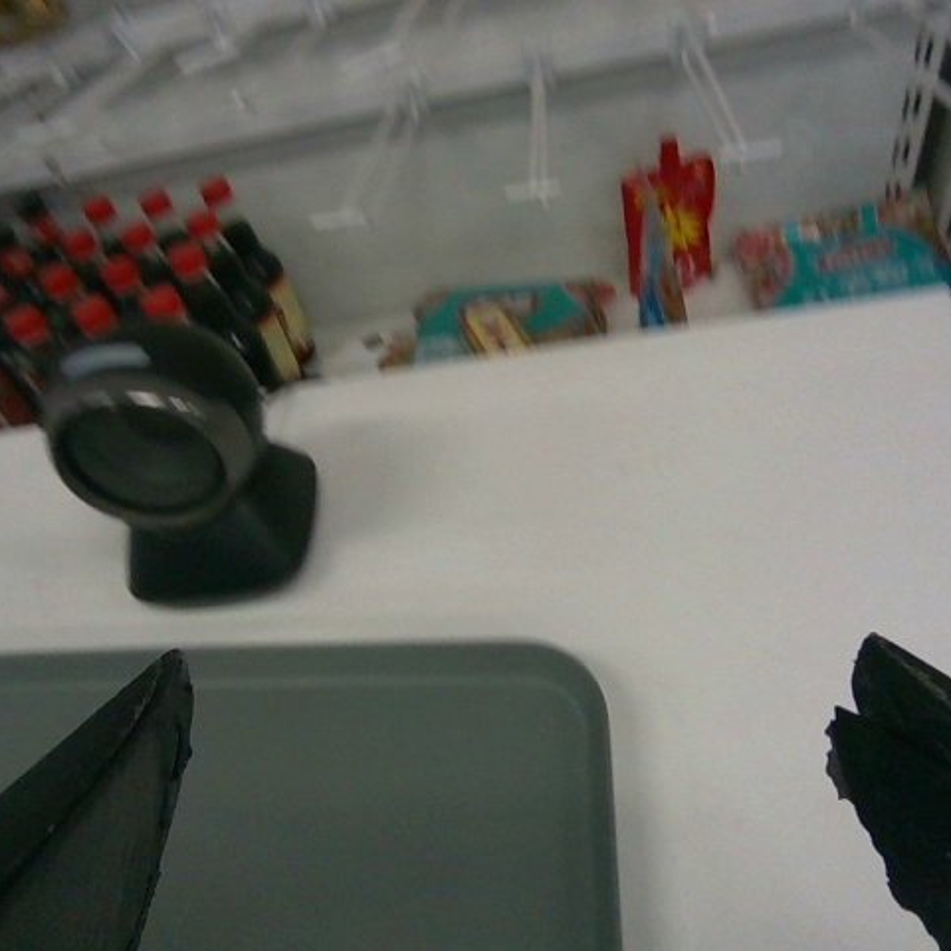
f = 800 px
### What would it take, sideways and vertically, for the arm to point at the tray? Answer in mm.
left by 7 mm; down by 172 mm

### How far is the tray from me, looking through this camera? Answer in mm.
approx. 314 mm

